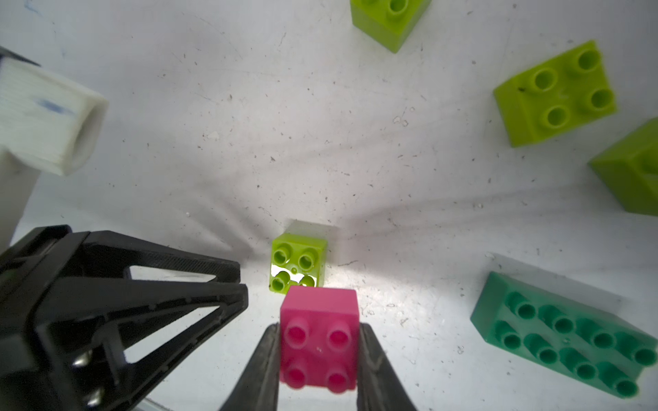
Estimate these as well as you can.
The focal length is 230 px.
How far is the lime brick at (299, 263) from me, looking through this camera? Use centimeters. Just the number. 13.4
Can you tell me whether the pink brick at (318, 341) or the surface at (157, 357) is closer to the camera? pink brick at (318, 341)
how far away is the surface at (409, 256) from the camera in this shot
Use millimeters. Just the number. 142
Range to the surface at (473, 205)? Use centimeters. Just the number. 13.1
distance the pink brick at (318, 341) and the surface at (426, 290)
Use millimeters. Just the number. 84
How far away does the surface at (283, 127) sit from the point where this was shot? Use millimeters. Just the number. 152
